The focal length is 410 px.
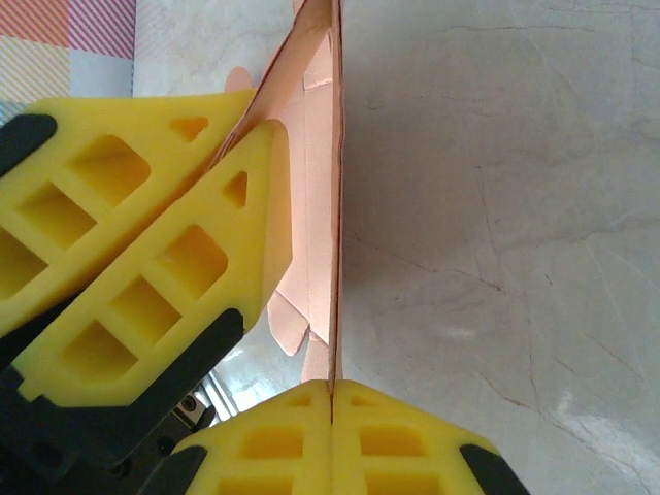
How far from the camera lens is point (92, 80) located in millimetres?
630

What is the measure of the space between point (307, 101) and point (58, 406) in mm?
235

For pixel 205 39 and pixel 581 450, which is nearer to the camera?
pixel 581 450

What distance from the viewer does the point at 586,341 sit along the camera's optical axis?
163mm

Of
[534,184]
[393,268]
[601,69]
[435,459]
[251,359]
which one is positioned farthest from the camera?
[251,359]

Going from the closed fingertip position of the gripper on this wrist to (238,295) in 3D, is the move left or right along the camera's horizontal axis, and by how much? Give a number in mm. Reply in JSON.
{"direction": "left", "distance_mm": 18}

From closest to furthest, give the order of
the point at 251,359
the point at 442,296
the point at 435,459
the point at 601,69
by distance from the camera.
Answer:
the point at 435,459 → the point at 601,69 → the point at 442,296 → the point at 251,359

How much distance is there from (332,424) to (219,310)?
0.097 ft

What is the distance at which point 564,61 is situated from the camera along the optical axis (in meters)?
0.159

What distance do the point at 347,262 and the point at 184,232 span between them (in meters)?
0.197

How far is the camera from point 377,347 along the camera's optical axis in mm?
257

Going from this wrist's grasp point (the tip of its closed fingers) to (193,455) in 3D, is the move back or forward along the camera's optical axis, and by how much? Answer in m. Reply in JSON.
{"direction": "back", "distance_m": 0.031}

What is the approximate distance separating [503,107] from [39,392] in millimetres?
191

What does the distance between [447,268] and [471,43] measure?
0.109 m

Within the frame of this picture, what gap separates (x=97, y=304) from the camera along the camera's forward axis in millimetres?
74

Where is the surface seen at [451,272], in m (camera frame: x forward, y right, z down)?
(0.209, 0.065, 0.012)

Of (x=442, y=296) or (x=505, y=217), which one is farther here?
(x=442, y=296)

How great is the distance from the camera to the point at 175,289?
77 millimetres

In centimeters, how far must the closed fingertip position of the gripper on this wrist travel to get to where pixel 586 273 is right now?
12.5

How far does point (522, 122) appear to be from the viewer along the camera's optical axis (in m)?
0.174

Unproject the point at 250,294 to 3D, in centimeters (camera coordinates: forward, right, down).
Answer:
(7.9, -1.5, 0.9)

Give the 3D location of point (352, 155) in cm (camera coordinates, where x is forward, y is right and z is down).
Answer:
(25.8, 1.7, -6.0)

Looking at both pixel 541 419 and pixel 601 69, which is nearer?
pixel 601 69

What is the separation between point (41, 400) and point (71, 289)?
21mm

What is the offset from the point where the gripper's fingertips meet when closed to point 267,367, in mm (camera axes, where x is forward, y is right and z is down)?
(277, -54, 73)

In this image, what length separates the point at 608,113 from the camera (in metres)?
0.149

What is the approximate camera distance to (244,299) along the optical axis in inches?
3.10
